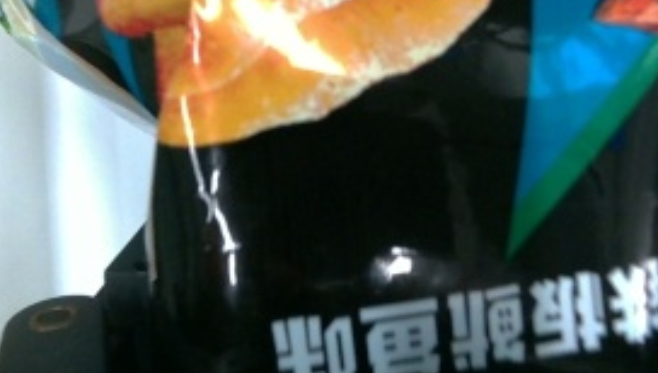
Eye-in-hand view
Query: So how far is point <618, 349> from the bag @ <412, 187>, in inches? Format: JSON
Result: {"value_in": 0.8}
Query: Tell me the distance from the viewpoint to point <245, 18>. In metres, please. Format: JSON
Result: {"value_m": 0.040}
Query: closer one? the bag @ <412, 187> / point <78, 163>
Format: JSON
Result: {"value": "bag @ <412, 187>"}
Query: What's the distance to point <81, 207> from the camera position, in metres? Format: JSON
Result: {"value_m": 0.154}
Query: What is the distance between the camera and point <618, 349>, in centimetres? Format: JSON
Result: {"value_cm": 4.0}
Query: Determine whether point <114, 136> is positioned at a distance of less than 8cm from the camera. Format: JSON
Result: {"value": false}
